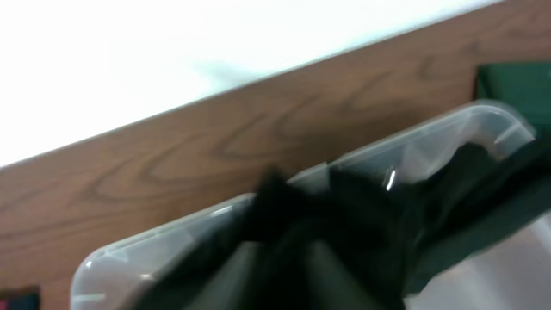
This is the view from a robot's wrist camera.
can u tell if the container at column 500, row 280 is left or right of gripper
right
can u tell if the green garment at column 513, row 83 is left or right of gripper
right
How far in front of the tool tip does the container sit along the gripper's axis, ignoring sideways offset (mm)? Roughly is fine. Don't use digits.
one hundred twenty-five millimetres
If the gripper moves 500 millimetres in the direction it points, is it still short of the green garment at column 513, row 83, or not? True or false?
false
